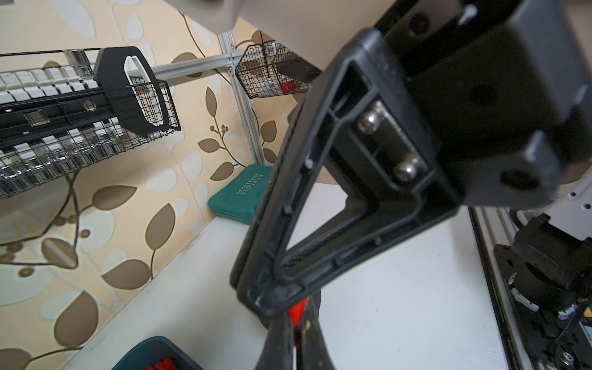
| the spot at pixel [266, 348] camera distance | 63 mm |
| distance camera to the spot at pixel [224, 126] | 722 mm |
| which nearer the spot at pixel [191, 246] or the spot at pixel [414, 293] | the spot at pixel [414, 293] |
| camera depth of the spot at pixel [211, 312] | 427 mm |
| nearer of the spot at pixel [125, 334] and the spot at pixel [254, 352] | the spot at pixel [254, 352] |
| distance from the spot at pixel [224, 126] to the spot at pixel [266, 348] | 741 mm |
